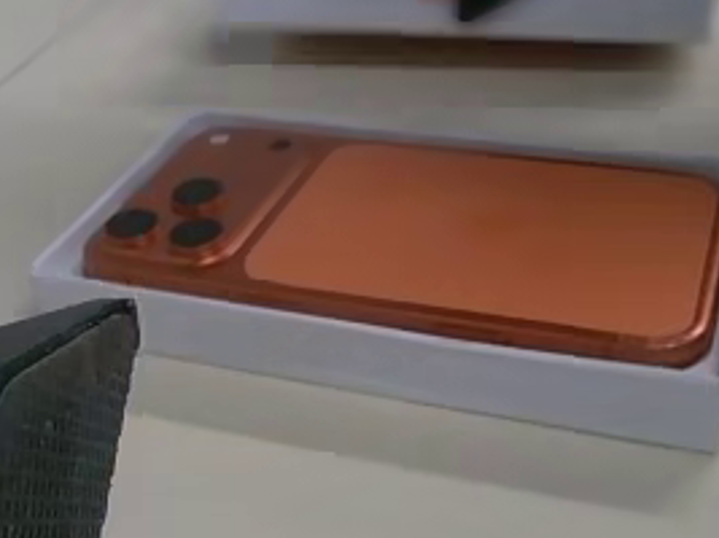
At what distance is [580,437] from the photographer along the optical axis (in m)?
0.228

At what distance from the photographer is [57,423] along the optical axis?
0.277 ft

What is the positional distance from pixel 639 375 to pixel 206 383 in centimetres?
10.3

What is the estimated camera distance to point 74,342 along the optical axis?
0.089 m

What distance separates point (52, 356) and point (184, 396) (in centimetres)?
17.4

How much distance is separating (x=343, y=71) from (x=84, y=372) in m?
0.312

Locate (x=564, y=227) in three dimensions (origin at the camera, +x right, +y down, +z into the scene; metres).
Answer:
(0.050, -0.010, 0.260)

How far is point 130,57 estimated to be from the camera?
427 mm

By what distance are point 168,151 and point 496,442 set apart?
143 millimetres

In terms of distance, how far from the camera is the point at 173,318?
0.262m

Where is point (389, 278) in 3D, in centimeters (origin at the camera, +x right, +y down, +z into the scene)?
(0.7, 0.2, 25.0)

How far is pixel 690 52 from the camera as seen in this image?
374 millimetres

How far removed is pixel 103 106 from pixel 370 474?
21.7 cm

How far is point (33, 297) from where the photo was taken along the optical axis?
0.918 ft

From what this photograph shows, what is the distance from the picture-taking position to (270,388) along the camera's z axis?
0.254m

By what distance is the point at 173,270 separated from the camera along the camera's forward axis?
26.4 cm

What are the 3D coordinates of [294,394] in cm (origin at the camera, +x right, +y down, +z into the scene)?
(-1.5, 2.9, 25.1)

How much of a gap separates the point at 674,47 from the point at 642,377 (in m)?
0.199
